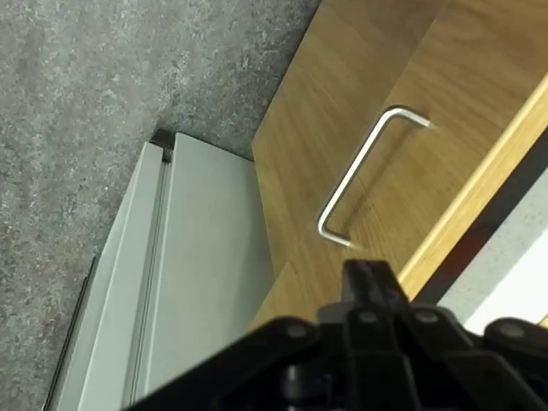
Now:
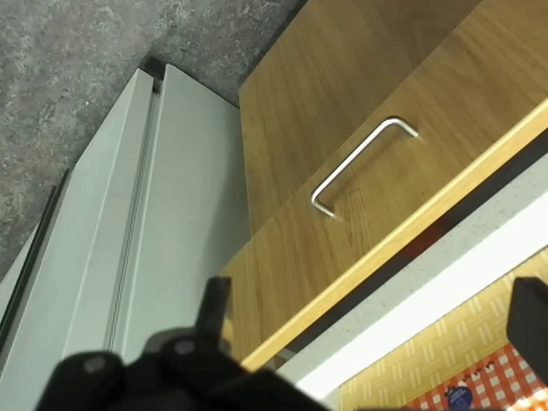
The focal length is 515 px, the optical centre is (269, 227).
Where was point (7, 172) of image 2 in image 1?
[41, 272]
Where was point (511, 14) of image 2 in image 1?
out of view
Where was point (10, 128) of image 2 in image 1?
[37, 228]
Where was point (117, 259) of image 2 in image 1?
[128, 342]
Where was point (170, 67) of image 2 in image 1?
[180, 135]
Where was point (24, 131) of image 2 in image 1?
[51, 227]
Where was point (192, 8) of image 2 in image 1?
[191, 73]
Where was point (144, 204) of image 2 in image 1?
[157, 276]
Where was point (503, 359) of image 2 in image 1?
out of view
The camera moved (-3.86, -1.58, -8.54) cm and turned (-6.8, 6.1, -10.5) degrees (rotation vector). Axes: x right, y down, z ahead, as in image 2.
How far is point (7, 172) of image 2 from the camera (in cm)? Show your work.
Same point in image 1: (41, 272)
Lens distortion: small
Without the rotation = (41, 272) rotated by (6.8, -6.1, 10.5) degrees = (-27, 162)
Disparity in x = -27 - 7 = -34 px
Pixels from centre = -27 - 269 = -296 px
Depth = (focal length * move right - pixels from centre * move ahead) / disparity = (515 * (-3.86) - (-296) * (-8.54)) / (-34) = (-1987.9 - 2527.84) / (-34) = -4515.74 / (-34) = 132.8 cm
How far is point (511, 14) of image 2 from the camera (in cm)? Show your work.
Same point in image 1: out of view, so can't triangulate
Depth by eye ~ 40.3 cm
